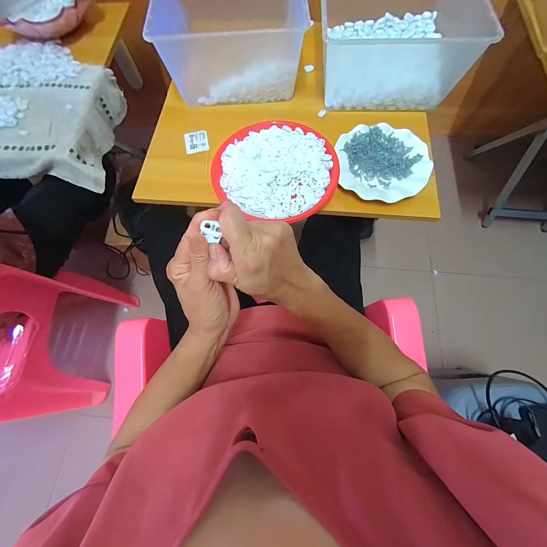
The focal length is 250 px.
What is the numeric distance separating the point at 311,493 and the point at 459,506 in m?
0.09

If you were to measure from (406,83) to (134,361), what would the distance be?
72.7 cm

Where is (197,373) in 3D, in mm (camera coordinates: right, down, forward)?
(-86, 114, 286)

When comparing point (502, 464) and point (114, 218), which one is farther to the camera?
point (114, 218)

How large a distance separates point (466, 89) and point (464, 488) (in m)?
1.28

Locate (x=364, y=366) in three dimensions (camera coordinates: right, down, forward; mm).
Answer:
(111, 114, 307)

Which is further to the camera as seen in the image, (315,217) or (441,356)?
(441,356)

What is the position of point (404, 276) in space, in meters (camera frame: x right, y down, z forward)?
(0.510, 0.011, 0.975)

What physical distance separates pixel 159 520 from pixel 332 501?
0.12 m

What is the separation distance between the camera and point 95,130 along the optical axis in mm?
593

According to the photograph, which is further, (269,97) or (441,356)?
(441,356)

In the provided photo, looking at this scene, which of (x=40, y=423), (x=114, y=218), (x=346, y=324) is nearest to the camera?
(x=346, y=324)

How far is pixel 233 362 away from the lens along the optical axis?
12.53 inches

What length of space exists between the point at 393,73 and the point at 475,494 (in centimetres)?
65.8

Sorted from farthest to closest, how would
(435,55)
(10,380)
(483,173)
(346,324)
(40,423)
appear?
(40,423) → (483,173) → (10,380) → (435,55) → (346,324)

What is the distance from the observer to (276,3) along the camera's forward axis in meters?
0.65

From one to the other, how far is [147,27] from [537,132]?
1056 mm

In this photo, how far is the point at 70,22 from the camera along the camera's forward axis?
2.032 feet

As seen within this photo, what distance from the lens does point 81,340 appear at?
2.892ft

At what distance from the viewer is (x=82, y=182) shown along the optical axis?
578 millimetres

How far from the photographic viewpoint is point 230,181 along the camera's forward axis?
46.9cm

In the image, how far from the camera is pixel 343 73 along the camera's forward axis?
0.53 metres

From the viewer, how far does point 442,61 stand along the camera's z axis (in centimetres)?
46.7
